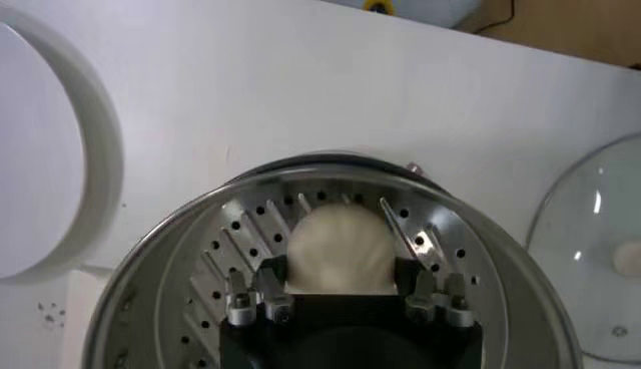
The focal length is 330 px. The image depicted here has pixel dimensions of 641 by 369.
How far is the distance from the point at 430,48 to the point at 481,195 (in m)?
0.18

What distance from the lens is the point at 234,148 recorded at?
1.256ft

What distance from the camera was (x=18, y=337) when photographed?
42.9cm

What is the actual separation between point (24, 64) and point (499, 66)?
0.53 meters

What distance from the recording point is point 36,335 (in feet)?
1.40

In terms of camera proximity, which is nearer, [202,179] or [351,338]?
[351,338]

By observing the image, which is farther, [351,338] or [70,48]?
[70,48]

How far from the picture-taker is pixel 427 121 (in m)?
0.38

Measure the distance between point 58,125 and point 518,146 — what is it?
0.54 meters

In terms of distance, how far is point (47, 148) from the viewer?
0.38 meters

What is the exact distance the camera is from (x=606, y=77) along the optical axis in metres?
0.37

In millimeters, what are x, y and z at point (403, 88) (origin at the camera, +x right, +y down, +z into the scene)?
(90, -110, 372)

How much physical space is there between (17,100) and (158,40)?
7.10 inches

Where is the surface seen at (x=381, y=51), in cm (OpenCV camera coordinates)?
(6.4, -15.0, 36.6)

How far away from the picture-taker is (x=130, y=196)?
0.39 meters

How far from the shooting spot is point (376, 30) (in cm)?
36.3

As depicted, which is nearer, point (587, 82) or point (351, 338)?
point (351, 338)
